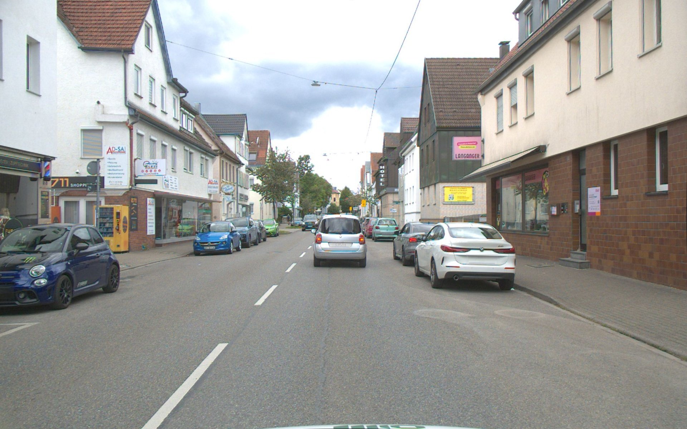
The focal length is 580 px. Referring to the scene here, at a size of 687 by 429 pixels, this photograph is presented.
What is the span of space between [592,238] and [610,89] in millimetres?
3738

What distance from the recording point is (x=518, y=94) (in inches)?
820

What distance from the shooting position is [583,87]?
15.4 metres

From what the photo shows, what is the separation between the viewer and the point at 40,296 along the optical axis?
9.73m

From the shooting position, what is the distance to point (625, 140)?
1349 cm

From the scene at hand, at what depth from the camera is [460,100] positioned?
3887 centimetres

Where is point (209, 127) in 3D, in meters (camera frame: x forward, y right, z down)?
(53.56, -12.95, -7.35)

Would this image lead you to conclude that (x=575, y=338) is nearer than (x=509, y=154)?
Yes

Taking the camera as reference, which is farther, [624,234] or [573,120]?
[573,120]

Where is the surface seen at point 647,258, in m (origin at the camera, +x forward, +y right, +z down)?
(12.59, 6.49, 0.99)

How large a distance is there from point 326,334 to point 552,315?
4.11 meters

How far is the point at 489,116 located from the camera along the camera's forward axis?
24.9m

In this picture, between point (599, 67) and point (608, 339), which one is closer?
point (608, 339)

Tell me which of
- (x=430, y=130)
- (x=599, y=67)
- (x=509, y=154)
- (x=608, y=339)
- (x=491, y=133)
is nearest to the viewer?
(x=608, y=339)

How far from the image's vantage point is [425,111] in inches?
1685

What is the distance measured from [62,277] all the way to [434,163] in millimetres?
31558

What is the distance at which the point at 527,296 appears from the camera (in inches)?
457

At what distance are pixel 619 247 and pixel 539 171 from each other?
241 inches

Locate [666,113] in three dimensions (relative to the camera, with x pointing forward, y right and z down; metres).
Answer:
(11.55, 6.34, -1.86)

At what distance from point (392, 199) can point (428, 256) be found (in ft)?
195

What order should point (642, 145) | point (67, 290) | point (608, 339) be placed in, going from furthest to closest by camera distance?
point (642, 145) → point (67, 290) → point (608, 339)

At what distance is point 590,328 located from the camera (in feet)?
27.7

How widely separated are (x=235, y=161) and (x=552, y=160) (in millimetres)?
37141
